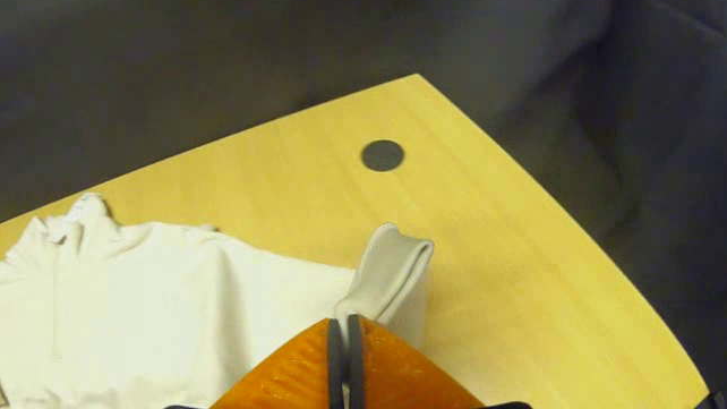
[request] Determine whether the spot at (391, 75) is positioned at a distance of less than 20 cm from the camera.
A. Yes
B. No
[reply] B. No
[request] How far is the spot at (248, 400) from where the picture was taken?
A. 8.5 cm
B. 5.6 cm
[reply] A. 8.5 cm
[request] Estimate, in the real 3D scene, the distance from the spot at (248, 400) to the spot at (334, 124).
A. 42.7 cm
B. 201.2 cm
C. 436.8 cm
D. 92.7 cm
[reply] A. 42.7 cm
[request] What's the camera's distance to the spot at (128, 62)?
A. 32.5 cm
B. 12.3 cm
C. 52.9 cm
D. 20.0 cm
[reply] A. 32.5 cm
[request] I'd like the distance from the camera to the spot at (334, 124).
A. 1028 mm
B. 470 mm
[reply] B. 470 mm
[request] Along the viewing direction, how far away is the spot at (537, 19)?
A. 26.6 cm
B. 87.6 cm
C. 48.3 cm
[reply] C. 48.3 cm
